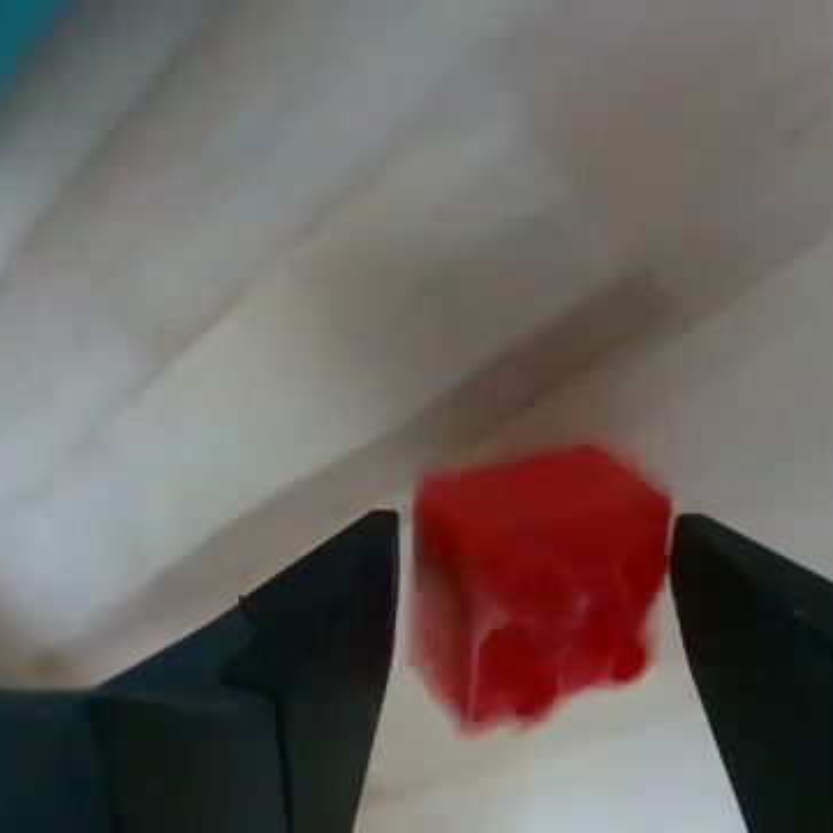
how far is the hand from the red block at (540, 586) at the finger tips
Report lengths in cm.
1.0
